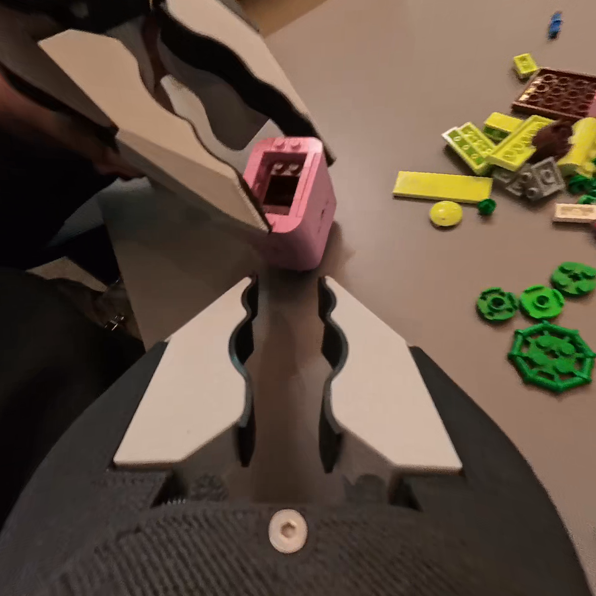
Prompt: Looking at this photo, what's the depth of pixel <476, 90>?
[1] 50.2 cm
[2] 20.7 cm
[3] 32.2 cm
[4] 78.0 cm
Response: 2

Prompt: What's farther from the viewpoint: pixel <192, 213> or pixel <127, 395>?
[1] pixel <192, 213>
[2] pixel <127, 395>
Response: 1

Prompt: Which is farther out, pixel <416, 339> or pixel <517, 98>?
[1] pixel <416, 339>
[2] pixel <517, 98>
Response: 2

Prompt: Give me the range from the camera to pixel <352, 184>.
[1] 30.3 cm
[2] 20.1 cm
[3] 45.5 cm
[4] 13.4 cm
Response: 2

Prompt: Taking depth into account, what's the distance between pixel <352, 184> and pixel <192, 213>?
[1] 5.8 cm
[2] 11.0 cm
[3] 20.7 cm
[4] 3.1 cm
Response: 2

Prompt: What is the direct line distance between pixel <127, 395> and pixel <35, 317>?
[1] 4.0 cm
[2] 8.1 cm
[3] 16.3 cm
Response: 3

